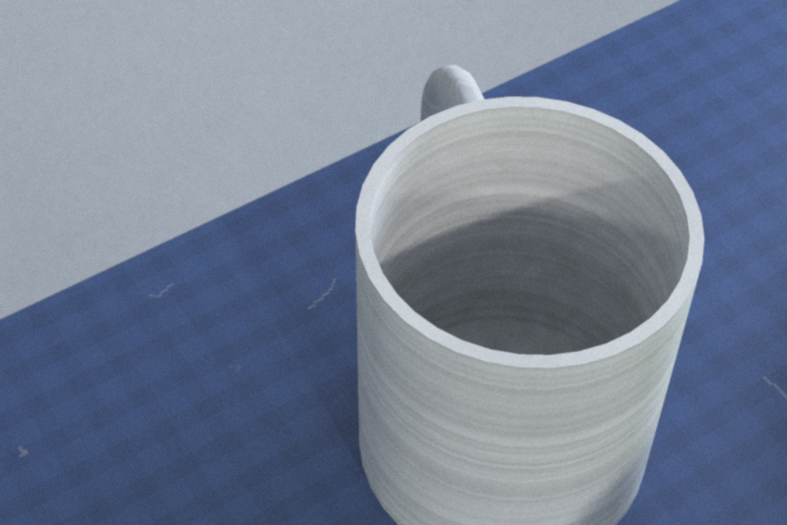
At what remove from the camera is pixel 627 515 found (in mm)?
374

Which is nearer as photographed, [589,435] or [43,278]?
[589,435]

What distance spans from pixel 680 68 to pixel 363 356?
17.7cm

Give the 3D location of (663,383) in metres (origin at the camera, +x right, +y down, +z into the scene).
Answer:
(0.059, 0.026, 0.332)

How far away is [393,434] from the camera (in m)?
0.342

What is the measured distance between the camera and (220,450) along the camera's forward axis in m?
0.384

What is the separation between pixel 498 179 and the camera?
35.8 centimetres

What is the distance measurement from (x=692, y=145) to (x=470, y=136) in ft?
0.411

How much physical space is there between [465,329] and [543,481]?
0.077 metres

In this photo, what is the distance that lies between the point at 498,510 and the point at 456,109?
90 millimetres

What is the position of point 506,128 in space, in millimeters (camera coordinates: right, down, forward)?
(25, -30, 345)

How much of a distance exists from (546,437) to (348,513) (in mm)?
74

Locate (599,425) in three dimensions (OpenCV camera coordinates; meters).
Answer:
(0.043, 0.034, 0.320)

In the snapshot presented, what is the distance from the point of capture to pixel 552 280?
0.386 meters

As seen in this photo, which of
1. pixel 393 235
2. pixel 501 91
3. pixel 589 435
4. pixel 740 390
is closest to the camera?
pixel 589 435

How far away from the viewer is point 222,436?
1.267 ft

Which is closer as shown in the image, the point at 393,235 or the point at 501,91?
the point at 393,235

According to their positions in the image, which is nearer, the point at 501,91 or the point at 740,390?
the point at 740,390

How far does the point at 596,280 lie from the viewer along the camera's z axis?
0.376 m

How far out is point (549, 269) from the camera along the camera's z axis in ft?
1.256

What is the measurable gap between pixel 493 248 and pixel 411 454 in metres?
0.064

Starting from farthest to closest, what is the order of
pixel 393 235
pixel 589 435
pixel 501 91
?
pixel 501 91, pixel 393 235, pixel 589 435

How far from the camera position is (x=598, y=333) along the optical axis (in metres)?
0.390
